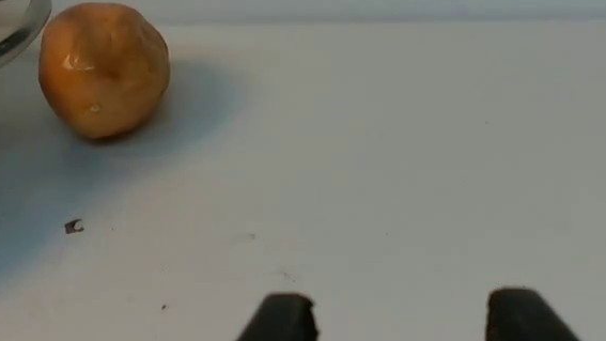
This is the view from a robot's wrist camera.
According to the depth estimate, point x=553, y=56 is 53.0 cm from the camera.
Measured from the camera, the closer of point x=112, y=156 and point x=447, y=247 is point x=447, y=247.
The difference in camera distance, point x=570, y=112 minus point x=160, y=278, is 7.4 cm.
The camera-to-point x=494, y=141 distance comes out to 46.4 cm.
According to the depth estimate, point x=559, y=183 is 43.2 cm from the camera.
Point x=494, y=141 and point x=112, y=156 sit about 18.8 cm from each other.
